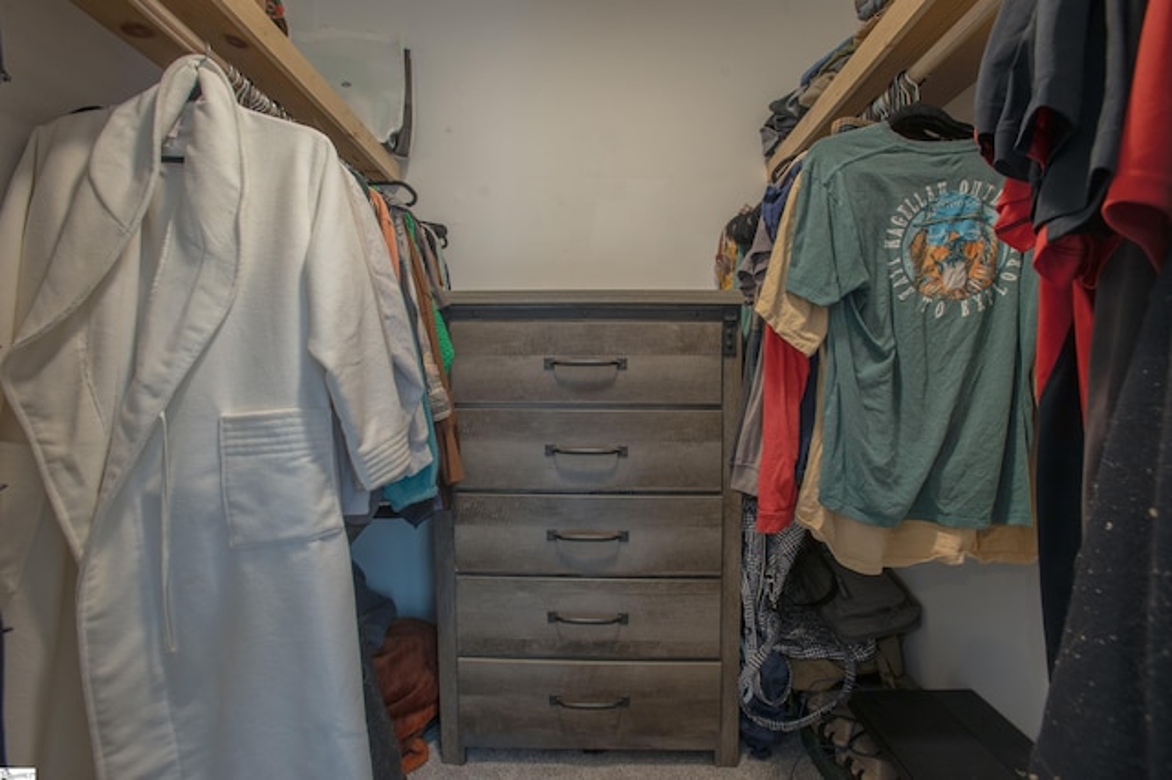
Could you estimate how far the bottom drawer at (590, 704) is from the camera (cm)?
approx. 146.7 centimetres
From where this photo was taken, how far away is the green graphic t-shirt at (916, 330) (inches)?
approx. 42.9 inches
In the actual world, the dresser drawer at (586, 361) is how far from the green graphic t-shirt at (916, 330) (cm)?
approx. 72.2 centimetres
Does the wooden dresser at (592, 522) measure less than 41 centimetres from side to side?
no
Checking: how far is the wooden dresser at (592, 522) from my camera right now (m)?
approx. 1.448 metres
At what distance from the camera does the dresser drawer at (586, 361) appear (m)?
approx. 1.418 metres
